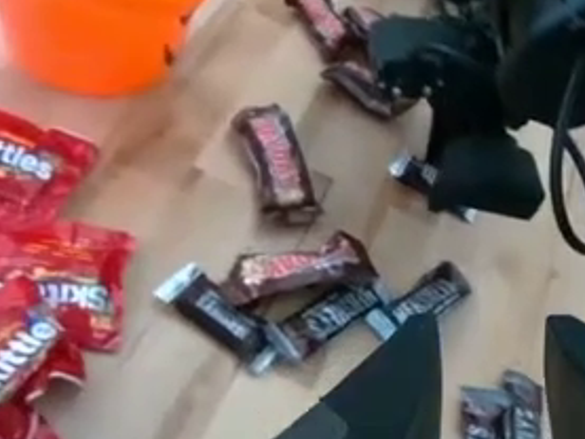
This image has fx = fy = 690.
> I'm wondering how far the point at (231, 47) is from the point at (446, 115). I need it in cm. Digits only.
19.7
> In this picture, how far from the camera is the point at (529, 224), in cm? Digits only.
51.7
> Tell me how far into the scene the point at (58, 39) sits, measured from the camera. I need it in cm. Digits only.
44.1
> Let me know the depth of the point at (30, 269). I need it in cm. Digits only.
39.4
> delta depth the point at (231, 47) vs the point at (254, 349), in cm? Digits only.
14.6
> Please report the distance between the lens and the point at (446, 115). I need it in cm. Digits only.
42.8
> Measure the point at (58, 39) to the point at (254, 349), straight line. I need it in cm. Digits only.
21.9
> I want to know how far the point at (3, 262) is from the camera. I need it in cm. Digits only.
39.5
